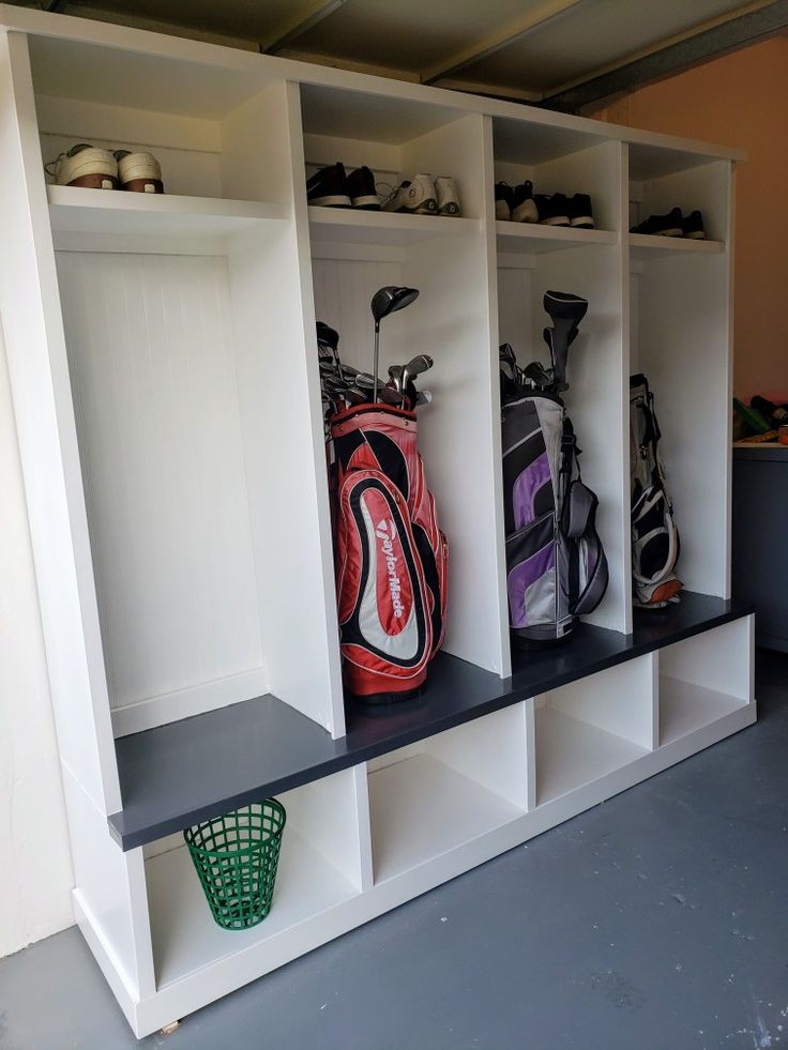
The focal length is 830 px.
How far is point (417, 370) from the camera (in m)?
2.027
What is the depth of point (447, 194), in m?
2.000
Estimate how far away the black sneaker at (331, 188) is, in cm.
187.5
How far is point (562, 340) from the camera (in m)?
2.258
